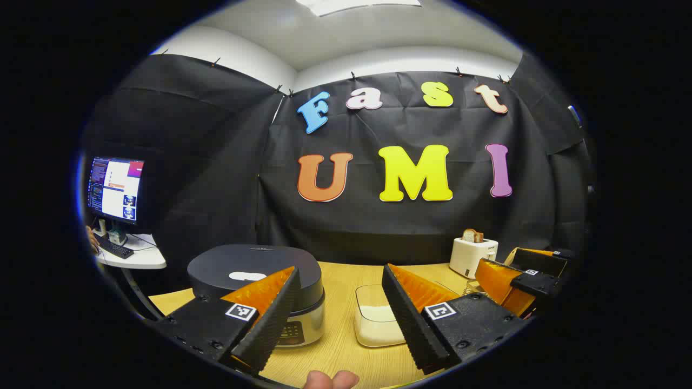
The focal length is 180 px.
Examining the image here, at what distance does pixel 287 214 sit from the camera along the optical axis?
880 mm

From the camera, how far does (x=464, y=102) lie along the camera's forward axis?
1.993ft

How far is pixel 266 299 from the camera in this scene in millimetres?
84

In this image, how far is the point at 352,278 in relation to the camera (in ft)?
1.941

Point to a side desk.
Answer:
[135,257]

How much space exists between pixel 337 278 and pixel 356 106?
38.52 inches

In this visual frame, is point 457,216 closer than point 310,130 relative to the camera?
Yes

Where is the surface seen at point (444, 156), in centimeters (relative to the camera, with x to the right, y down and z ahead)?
(43.9, -19.5, 65.1)

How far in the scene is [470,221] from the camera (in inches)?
23.37

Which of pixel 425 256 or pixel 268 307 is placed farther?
pixel 425 256

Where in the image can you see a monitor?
(114, 189)

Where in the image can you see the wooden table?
(341,351)

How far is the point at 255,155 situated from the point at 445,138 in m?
1.072

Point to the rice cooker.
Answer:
[254, 267]

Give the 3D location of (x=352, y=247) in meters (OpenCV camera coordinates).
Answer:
(0.035, 0.271, 0.764)

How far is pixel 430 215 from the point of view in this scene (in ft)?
2.185

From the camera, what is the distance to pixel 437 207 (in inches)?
25.91

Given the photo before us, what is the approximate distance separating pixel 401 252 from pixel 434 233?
177 millimetres

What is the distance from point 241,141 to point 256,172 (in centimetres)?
24.9

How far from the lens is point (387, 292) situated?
12.3 cm

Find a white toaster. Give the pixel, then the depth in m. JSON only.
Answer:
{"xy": [473, 254], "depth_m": 0.448}
